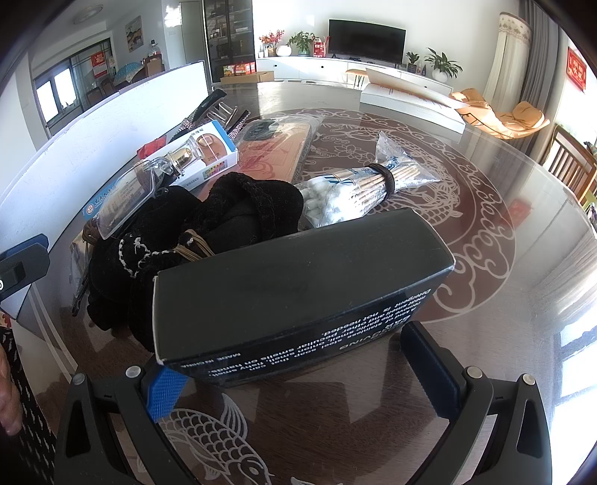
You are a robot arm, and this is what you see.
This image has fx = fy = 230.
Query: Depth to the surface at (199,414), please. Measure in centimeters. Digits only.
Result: 8.7
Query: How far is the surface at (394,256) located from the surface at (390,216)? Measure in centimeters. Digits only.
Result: 1.9
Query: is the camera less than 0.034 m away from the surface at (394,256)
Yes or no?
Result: No
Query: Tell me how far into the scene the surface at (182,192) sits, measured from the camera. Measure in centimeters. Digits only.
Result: 12.4
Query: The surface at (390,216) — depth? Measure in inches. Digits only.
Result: 3.3
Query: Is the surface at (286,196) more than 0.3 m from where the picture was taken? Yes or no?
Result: No
